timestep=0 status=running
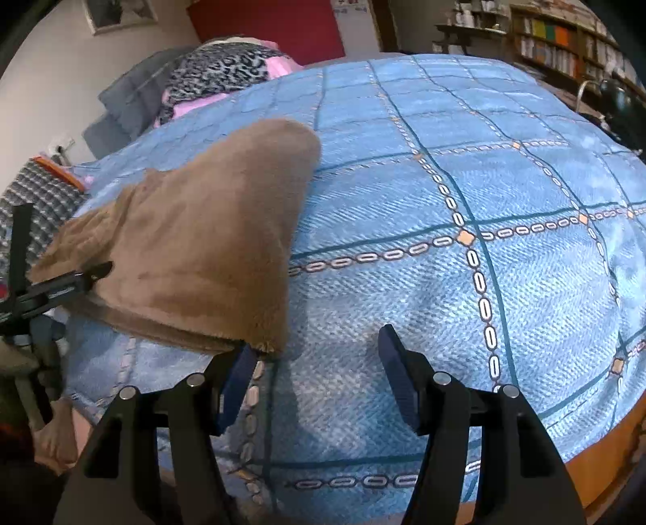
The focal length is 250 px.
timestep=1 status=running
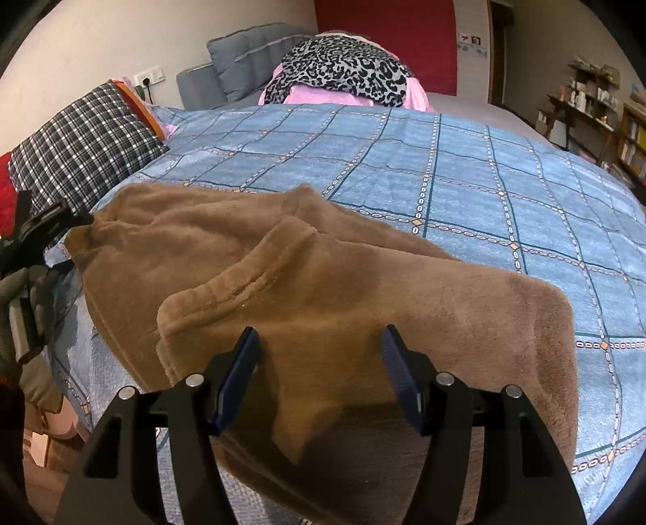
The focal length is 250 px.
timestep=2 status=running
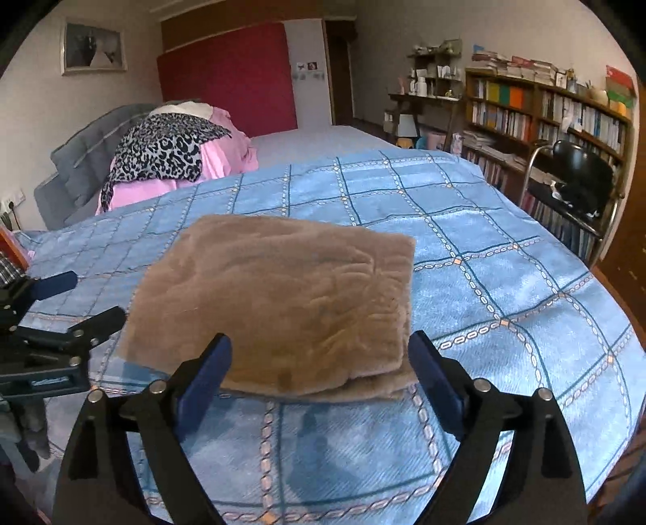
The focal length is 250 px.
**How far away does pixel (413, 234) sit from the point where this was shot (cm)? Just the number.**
37.6

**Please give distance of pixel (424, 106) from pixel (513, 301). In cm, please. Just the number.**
344.9

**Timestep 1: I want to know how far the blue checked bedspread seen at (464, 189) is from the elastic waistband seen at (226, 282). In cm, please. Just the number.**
34.7

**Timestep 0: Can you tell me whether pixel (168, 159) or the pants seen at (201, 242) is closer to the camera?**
pants seen at (201, 242)

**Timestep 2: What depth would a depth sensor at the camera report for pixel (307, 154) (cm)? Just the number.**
149.0

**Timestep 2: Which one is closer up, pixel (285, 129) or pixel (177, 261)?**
pixel (177, 261)

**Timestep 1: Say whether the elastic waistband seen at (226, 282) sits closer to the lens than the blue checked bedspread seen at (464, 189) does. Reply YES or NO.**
YES

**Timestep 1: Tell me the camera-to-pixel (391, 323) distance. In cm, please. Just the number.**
12.9

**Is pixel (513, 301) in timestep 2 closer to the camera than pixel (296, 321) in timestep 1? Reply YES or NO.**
NO

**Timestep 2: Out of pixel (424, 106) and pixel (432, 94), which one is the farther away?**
pixel (424, 106)

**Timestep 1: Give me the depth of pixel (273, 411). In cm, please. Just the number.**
10.6

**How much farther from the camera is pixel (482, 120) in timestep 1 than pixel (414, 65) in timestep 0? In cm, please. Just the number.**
74.1

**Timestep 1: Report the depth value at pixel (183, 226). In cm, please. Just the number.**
26.1

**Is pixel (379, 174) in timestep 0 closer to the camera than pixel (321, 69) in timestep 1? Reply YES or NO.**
YES

